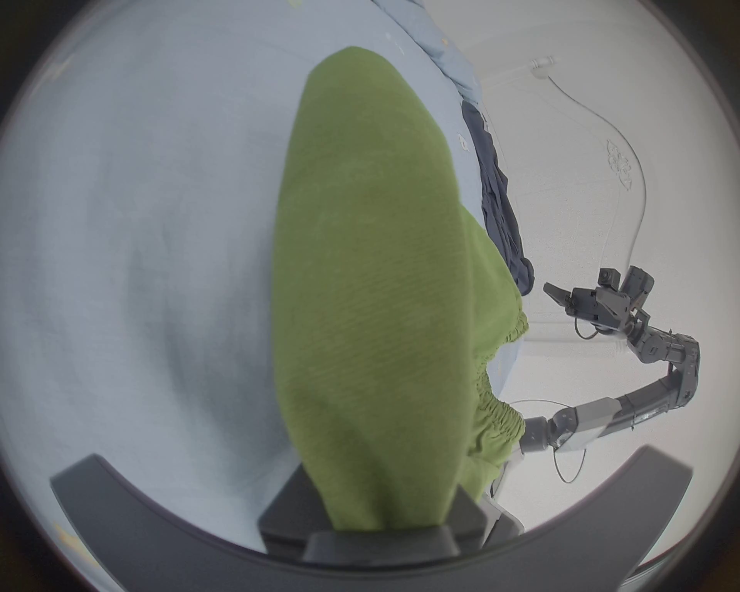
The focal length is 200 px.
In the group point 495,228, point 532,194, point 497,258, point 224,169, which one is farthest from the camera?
point 532,194

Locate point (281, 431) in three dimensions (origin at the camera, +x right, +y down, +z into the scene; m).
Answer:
(-0.040, 0.061, 0.076)

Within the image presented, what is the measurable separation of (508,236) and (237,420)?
561 mm

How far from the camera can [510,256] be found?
1.230 feet

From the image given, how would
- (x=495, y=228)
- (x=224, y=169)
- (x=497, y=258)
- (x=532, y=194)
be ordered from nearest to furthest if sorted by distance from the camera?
(x=224, y=169) → (x=497, y=258) → (x=495, y=228) → (x=532, y=194)

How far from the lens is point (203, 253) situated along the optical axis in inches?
2.36

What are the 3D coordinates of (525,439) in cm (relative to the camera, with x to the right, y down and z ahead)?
(34.3, 31.3, 30.8)

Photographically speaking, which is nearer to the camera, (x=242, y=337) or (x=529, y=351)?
(x=242, y=337)

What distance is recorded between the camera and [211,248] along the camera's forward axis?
6.2cm

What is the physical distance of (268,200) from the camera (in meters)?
0.078

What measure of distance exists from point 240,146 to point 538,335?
98.0cm

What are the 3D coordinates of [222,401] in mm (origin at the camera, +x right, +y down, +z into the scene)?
(-56, 41, 61)

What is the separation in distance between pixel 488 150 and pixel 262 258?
23.62 inches

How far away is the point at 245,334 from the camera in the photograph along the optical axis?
2.77 inches

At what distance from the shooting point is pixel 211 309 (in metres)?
0.062

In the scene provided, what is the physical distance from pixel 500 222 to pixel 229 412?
53.6 centimetres

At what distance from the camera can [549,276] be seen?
62.6cm

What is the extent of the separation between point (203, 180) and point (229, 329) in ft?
0.197

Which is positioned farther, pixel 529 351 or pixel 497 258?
pixel 529 351

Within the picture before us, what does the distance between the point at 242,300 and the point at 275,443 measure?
65 mm

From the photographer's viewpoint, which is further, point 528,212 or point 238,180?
point 528,212

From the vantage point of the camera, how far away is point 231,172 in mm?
65

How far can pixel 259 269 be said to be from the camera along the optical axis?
0.248 feet
